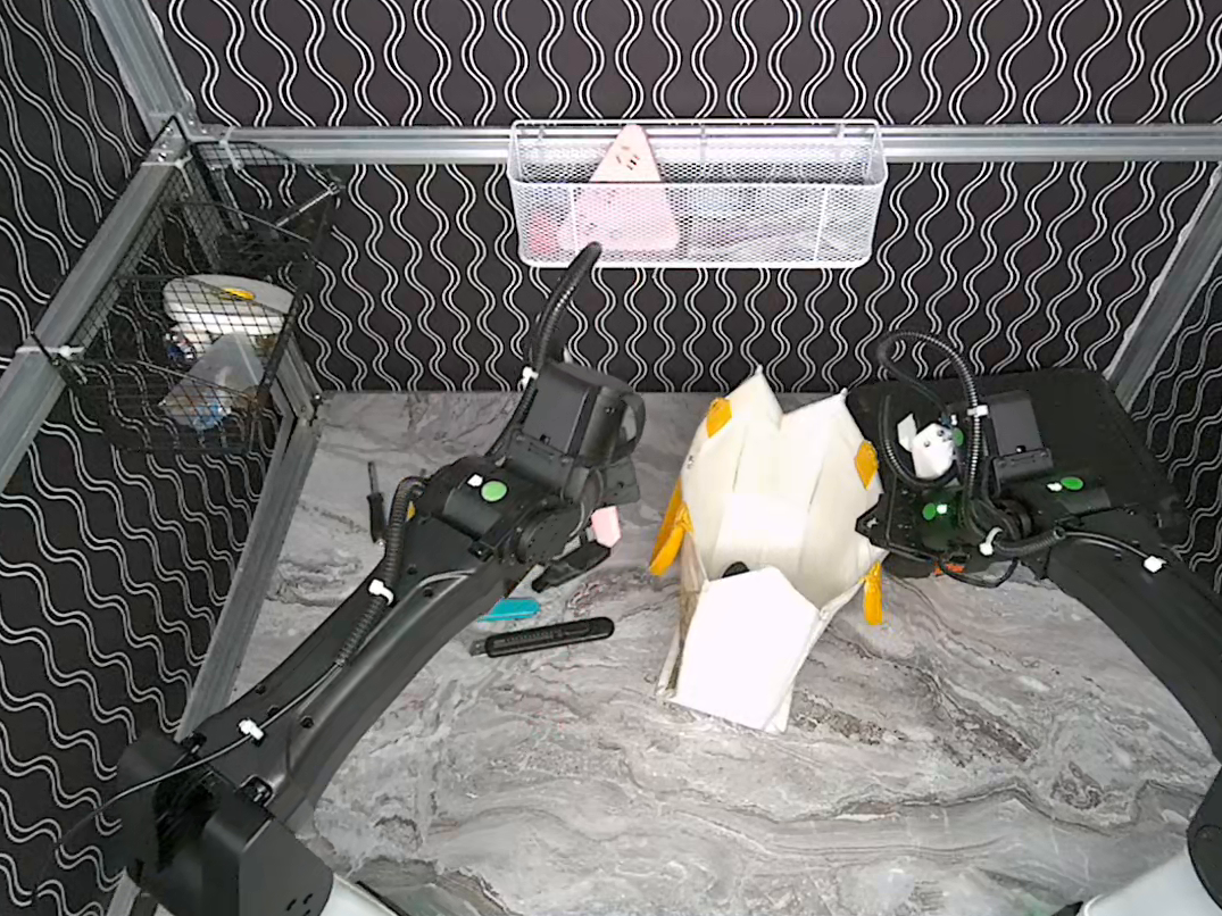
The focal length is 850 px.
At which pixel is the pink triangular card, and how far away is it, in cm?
(615, 208), 88.1 cm
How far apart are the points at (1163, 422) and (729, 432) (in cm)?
65.4
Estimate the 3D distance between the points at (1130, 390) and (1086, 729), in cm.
54.7
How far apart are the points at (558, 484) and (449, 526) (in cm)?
8.4
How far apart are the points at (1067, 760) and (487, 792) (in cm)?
61.4
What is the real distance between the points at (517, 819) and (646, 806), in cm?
13.2
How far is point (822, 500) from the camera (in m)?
1.075
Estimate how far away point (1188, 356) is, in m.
1.114
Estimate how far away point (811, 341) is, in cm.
120.0
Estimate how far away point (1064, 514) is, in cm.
60.0
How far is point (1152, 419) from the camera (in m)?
1.187
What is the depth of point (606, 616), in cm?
100.4
